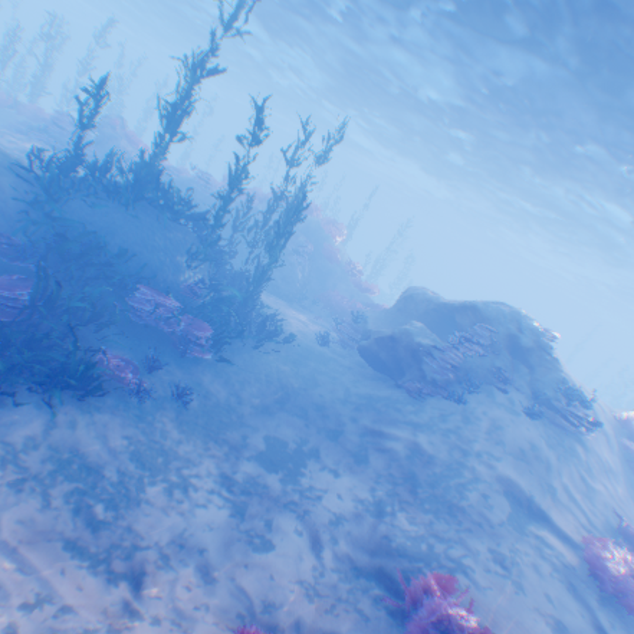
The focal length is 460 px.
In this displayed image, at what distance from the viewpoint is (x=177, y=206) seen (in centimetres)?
1309

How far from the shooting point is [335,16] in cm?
2176

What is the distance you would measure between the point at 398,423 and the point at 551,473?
158 inches

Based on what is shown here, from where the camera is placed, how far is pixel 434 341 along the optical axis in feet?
46.1

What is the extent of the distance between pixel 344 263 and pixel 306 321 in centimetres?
654

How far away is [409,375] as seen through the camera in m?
13.7

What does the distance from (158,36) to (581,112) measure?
49.2m

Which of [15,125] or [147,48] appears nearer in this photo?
[15,125]

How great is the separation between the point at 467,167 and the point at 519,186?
4319mm

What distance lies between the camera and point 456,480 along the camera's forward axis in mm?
10523

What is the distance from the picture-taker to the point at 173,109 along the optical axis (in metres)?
12.6

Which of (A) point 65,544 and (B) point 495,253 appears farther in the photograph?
(B) point 495,253

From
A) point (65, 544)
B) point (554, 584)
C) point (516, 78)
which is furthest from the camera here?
point (516, 78)

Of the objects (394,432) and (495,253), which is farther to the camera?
(495,253)

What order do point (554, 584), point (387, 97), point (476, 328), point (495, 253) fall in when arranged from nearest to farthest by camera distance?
point (554, 584)
point (476, 328)
point (387, 97)
point (495, 253)

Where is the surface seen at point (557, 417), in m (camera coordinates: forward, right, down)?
(13.49, 6.95, 2.91)

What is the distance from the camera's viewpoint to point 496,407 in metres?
13.0

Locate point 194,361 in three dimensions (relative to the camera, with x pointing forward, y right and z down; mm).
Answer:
(11663, -3120, 1129)

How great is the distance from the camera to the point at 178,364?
11251 mm

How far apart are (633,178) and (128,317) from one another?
22.9 metres

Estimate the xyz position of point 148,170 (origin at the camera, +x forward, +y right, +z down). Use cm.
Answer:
(1287, -475, -414)

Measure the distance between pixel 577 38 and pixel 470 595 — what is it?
1563 cm

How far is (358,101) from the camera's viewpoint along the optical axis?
110 ft
